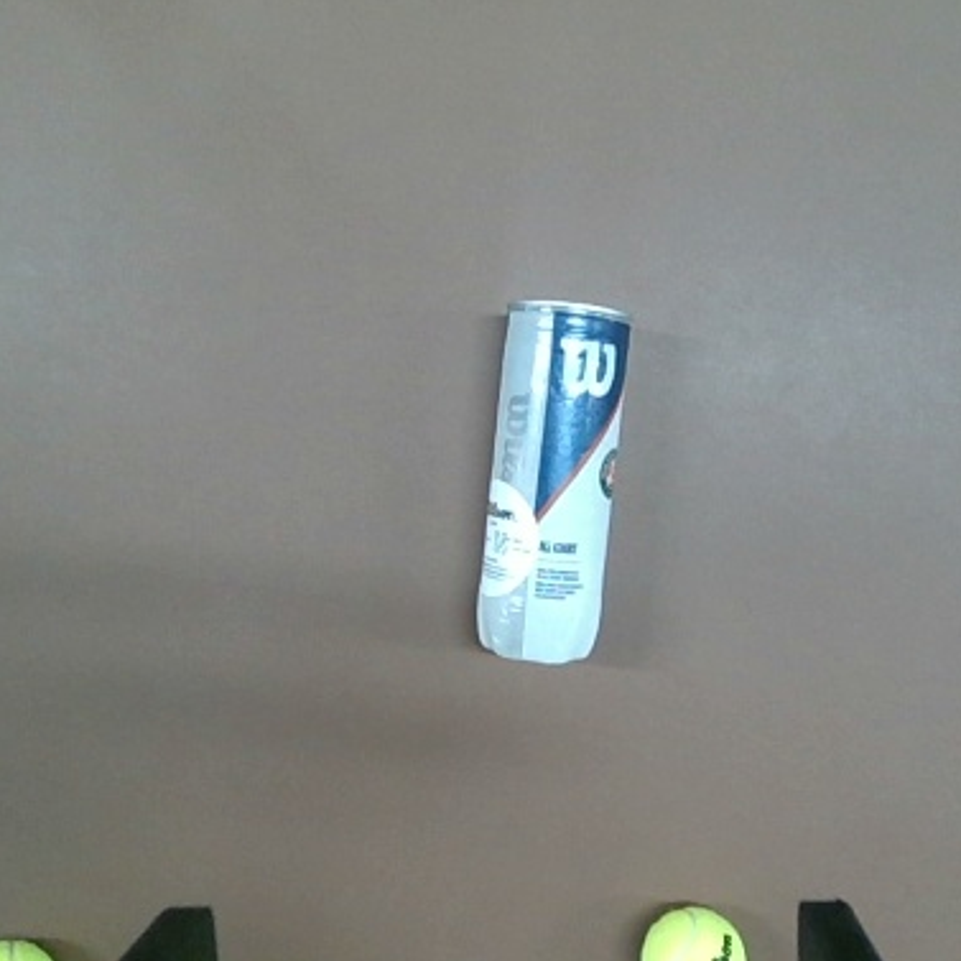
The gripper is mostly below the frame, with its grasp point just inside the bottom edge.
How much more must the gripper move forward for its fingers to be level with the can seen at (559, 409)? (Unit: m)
Roughly 0.411m ahead of the tips.
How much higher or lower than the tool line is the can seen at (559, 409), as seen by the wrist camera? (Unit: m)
I'd say 0.098m up.
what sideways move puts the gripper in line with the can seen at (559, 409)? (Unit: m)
My estimate is 0.006m to the right.
